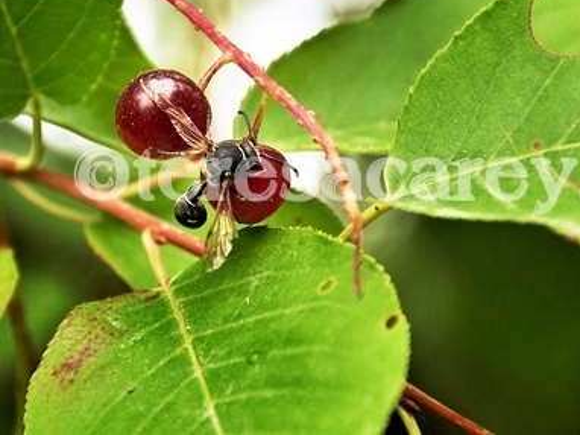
Input: From where this photo was taken, how far away is the cherry cluster at (223, 163)?
Output: 11.3 centimeters.
Input: Please estimate how far the dark red cherry at (154, 119) lies from the cherry stem at (274, 93).
Output: 1.4 centimeters.
Input: camera to the cherry stem at (274, 93) distance pls
Output: 10.9 centimeters.
Input: From the camera's point of view, is the dark red cherry at (154, 119) more than 30 centimeters away? Yes or no?
Output: No.
Input: Length of the straight line joining the spot at pixel (483, 143) and the cherry cluster at (223, 163)?
Output: 2.3 centimeters.
Input: Is the separation between the wasp wing at (220, 230) and the camera under 6 centimeters? Yes or no?
Output: No.
Input: What's the depth to the spot at pixel (93, 346)?
Output: 10.9 centimeters.
Input: How much distance separates the camera from the spot at pixel (483, 143)?
Output: 11.4 centimeters.
